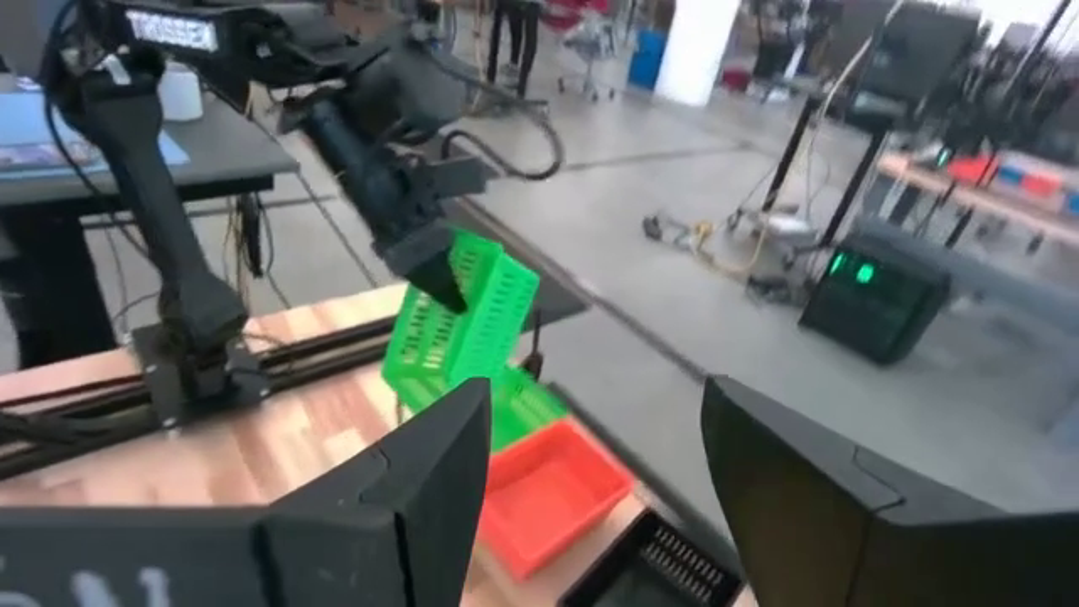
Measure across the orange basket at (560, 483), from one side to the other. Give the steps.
Real size ≈ 12.3 cm
Opposite edges: (506, 449), (579, 537)
Size in pixels = √((579 − 506)² + (537 − 449)²) = 114 px
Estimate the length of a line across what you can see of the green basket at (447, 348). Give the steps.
Real size ≈ 11.1 cm
Opposite edges: (401, 305), (513, 348)
Size in pixels = √((513 − 401)² + (348 − 305)²) = 120 px
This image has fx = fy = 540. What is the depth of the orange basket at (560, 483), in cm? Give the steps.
Distance from the camera = focal length × real size / size in pixels = 540 × 12.3 / 114 = 58.3 cm
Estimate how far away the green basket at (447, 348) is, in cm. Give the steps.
Distance from the camera = focal length × real size / size in pixels = 540 × 11.1 / 120 = 50.0 cm
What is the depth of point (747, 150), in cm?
542.2
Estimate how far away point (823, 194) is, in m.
3.946
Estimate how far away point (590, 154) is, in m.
4.848
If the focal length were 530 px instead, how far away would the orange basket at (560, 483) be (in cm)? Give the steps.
Distance from the camera = focal length × real size / size in pixels = 530 × 12.3 / 114 = 57.2 cm
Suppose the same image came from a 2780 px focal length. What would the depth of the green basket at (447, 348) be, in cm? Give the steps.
Distance from the camera = focal length × real size / size in pixels = 2780 × 11.1 / 120 = 257.1 cm
